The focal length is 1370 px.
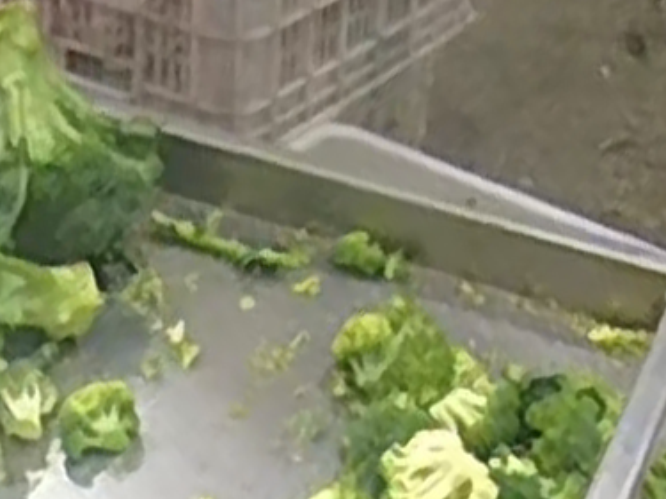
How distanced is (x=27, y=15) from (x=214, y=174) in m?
0.17

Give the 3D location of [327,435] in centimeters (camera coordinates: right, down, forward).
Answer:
(-0.3, 10.2, 75.4)

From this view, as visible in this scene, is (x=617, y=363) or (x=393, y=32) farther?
(x=393, y=32)

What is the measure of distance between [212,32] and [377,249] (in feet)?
1.24

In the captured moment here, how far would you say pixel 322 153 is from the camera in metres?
1.30

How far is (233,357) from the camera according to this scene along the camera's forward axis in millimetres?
810

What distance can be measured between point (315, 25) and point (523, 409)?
63.0 centimetres

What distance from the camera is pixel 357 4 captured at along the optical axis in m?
1.32

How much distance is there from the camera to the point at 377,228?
0.90 m

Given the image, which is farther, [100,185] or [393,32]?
[393,32]

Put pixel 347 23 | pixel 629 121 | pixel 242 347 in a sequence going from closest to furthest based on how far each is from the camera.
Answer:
pixel 242 347, pixel 347 23, pixel 629 121

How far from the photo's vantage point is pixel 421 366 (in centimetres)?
74.9

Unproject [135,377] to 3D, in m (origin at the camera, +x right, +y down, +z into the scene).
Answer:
(-0.112, 0.073, 0.788)

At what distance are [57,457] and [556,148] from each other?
1290 millimetres

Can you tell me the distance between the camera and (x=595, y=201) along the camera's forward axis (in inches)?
72.76

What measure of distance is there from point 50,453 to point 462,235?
301 mm

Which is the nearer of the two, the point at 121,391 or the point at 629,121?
the point at 121,391

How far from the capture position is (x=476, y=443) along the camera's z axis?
72.8 centimetres

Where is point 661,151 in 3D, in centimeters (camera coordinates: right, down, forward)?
(43.3, -12.9, 179.4)

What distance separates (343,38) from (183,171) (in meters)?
0.42

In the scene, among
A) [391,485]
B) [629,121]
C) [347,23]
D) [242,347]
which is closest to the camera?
[391,485]

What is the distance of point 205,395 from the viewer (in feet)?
2.57

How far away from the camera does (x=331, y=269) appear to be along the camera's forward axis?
0.90m
